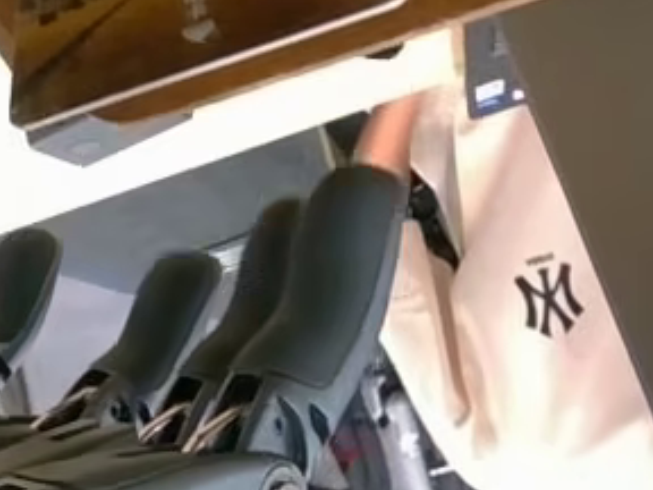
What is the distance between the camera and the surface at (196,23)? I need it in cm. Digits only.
13.4
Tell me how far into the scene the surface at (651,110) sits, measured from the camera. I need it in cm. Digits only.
35.2
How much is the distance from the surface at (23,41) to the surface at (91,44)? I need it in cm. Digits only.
1.2
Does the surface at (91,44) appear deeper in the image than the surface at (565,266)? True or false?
false
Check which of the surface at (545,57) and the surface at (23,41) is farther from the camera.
surface at (545,57)
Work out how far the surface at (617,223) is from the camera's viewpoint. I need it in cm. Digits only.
33.7
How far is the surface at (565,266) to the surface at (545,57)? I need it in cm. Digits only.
54.8
